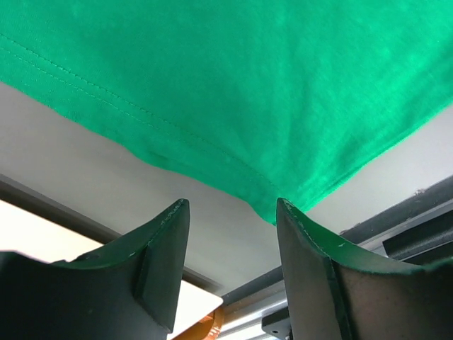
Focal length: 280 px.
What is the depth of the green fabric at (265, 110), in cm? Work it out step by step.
Real span: about 18.6 cm
Edge pixels: (56, 110), (439, 110)
Apparent span = 439 - 56 = 383 px
Distance = focal length * real span / apparent span = 280 * 18.6 / 383 = 13.6 cm
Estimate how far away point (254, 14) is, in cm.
10.6
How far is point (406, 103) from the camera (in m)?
0.12
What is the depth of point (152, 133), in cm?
14.8
